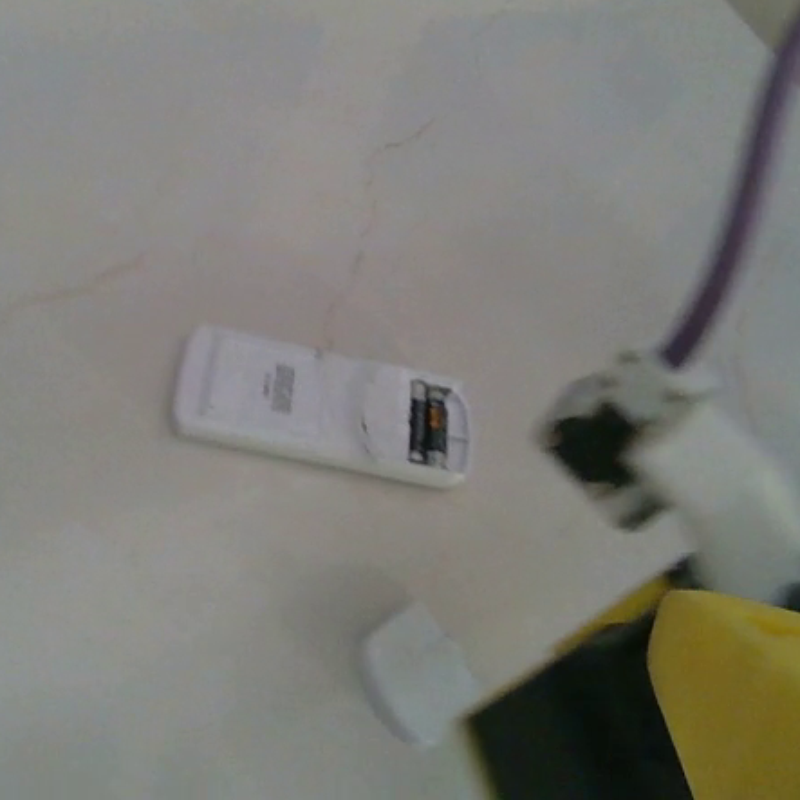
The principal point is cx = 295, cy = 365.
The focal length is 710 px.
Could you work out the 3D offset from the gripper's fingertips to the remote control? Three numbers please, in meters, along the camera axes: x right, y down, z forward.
(0.011, -0.016, 0.238)
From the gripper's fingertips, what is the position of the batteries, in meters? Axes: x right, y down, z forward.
(0.061, -0.005, 0.247)
